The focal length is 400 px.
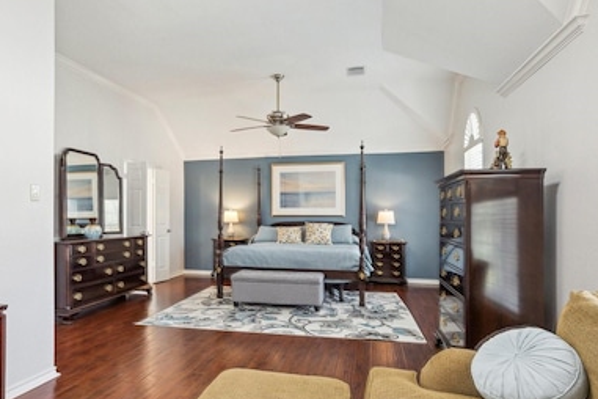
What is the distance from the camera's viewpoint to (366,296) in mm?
5765

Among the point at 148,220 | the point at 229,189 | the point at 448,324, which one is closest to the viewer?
the point at 448,324

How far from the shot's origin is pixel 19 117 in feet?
8.07

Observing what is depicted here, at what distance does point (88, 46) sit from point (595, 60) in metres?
4.55

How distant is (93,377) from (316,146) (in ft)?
17.8

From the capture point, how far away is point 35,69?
2.59m

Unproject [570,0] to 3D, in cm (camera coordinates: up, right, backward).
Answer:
(113, 155, -258)

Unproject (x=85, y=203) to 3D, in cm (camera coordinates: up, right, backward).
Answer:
(-6, -280, -493)

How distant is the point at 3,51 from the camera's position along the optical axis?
2.37m

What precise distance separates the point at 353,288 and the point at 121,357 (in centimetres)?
369

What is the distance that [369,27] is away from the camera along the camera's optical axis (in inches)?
166

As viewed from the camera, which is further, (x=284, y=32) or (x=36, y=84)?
(x=284, y=32)

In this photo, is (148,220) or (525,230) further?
(148,220)

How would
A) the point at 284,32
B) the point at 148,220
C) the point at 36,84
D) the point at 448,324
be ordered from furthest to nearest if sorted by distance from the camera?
the point at 148,220 > the point at 284,32 > the point at 448,324 > the point at 36,84

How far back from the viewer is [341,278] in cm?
540

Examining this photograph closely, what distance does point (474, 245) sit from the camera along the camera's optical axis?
295cm

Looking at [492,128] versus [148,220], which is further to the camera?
[148,220]

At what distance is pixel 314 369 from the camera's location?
2.96 metres

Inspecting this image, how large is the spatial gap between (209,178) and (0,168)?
5.35 meters

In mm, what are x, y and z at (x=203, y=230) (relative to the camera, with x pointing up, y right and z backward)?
(-626, -1909, -7580)

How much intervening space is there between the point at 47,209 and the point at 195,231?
499cm

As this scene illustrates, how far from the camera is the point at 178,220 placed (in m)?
7.54

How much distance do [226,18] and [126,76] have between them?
7.21 feet
